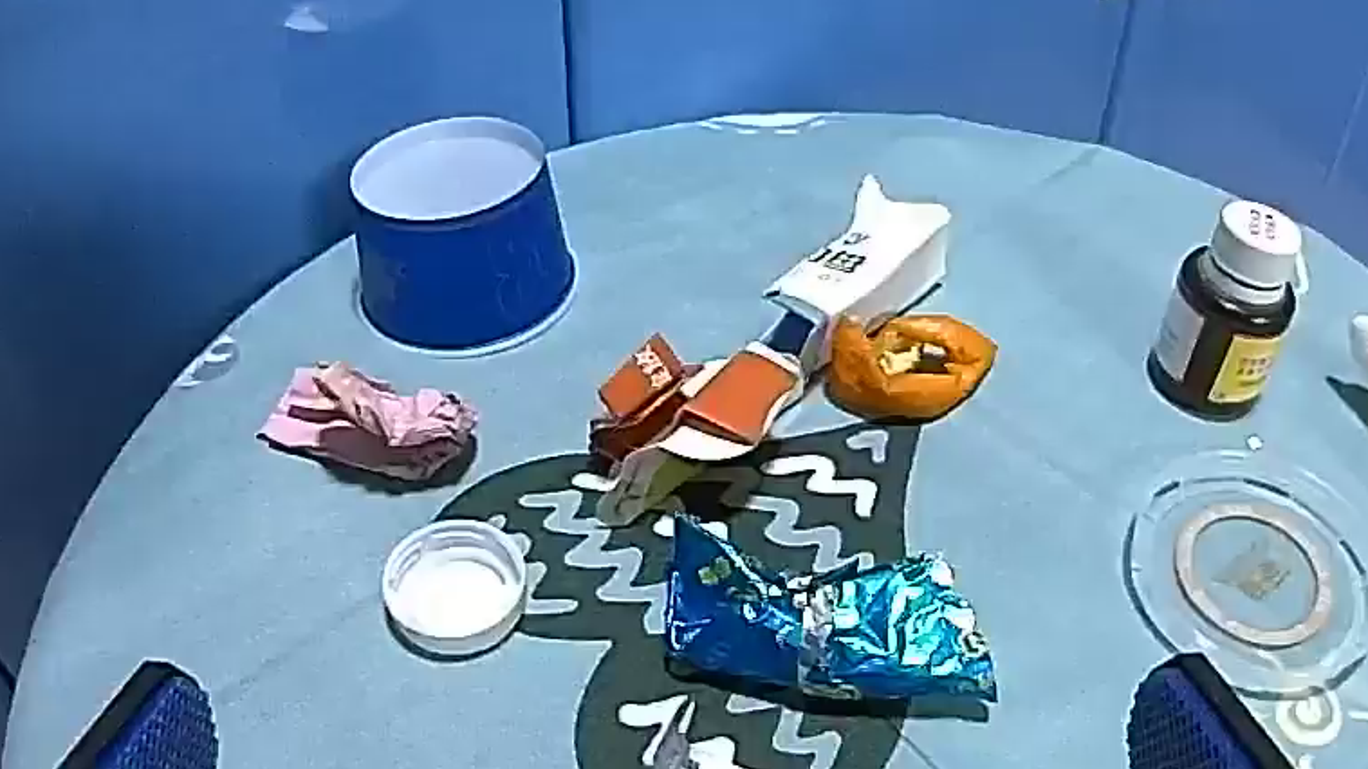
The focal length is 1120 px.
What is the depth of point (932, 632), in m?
0.272
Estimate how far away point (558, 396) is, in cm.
37.0
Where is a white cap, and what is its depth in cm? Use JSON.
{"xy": [459, 587], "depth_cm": 30.8}
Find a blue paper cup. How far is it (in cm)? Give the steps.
Pixel: (462, 235)
Edges: (355, 242), (561, 226)
Span in the image = sqrt((561 - 355)^2 + (242 - 226)^2) = 207 px
Physical span ≈ 7.2 cm
Depth = focal length * physical span / span in the image = 1120 * 7.2 / 207 = 39.0 cm
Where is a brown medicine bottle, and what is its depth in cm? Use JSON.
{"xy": [1229, 334], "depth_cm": 33.8}
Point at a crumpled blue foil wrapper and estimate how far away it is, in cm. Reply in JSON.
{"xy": [829, 632], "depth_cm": 27.4}
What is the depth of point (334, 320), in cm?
40.0
